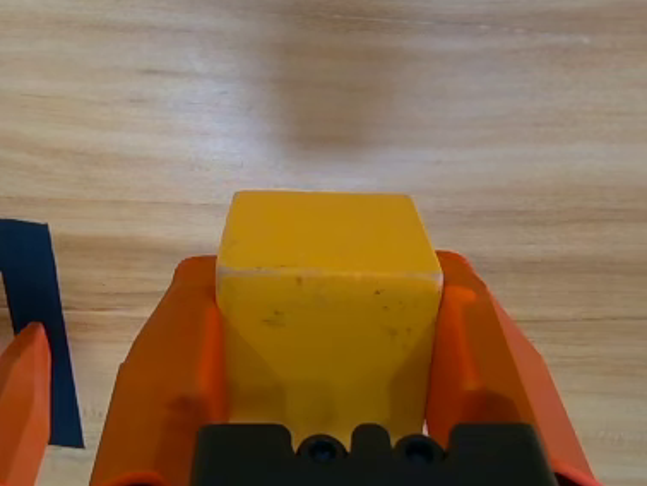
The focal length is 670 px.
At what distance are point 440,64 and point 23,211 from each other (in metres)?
0.143

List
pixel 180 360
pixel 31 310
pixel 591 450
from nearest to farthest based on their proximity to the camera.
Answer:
pixel 180 360 → pixel 31 310 → pixel 591 450

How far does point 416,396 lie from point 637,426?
0.172m

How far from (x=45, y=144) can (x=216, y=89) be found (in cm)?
5.9

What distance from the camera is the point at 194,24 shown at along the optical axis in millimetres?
193

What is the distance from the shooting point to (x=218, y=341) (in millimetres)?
119

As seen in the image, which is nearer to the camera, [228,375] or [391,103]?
[228,375]

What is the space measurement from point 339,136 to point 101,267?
9.5cm

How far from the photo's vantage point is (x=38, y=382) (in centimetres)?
22.4

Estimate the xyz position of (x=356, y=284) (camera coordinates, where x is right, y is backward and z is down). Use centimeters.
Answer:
(0.6, -11.8, 0.7)

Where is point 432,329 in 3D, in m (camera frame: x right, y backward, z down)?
(0.020, -0.124, 0.016)

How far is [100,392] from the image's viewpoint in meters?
0.257

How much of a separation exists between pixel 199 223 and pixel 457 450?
0.513 feet

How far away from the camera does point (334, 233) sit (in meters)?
0.130

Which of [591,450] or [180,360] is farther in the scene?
[591,450]

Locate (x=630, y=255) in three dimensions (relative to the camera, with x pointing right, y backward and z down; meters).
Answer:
(0.102, -0.227, 0.004)

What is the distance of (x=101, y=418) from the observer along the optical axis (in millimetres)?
263

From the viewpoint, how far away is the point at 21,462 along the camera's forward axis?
0.204 metres

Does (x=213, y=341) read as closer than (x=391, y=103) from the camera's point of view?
Yes

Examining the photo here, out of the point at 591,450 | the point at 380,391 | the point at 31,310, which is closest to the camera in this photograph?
the point at 380,391

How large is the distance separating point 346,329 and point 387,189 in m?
0.101

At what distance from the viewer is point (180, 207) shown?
220 mm

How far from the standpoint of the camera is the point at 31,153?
21.1cm
